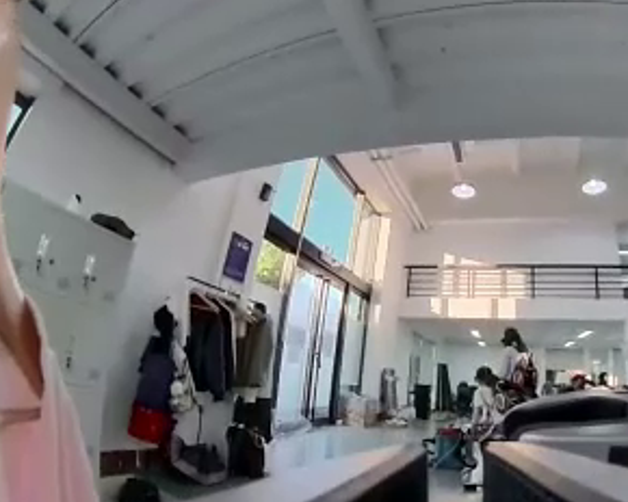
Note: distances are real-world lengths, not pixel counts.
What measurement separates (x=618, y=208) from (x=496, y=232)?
235.5cm

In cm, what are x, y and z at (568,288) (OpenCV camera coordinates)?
(439.0, 58.8, 452.7)

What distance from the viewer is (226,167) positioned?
291.3 centimetres

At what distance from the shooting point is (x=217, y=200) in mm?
3659

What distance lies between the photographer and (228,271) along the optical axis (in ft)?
12.230

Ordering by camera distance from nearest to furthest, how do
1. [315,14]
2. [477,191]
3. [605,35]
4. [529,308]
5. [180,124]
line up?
[605,35], [315,14], [180,124], [529,308], [477,191]

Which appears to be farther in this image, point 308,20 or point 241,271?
point 241,271

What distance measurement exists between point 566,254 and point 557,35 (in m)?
4.969

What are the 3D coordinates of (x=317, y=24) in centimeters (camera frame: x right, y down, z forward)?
(-7.0, -124.5, 174.6)

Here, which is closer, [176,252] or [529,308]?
[176,252]

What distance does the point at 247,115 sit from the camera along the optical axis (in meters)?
2.690

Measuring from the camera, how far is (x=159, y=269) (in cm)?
308.0

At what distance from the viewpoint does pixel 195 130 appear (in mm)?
3032

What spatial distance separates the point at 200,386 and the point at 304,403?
104.86 inches

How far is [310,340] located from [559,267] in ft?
15.015

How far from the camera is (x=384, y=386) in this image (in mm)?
5550

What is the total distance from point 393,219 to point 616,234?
14.426ft

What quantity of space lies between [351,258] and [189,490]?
4579 millimetres

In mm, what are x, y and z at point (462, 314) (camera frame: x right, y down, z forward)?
(2610, 1148, 5409)

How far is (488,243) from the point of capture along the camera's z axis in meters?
5.600

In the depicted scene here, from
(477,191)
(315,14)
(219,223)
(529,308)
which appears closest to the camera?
(315,14)

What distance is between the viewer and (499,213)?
5.359m
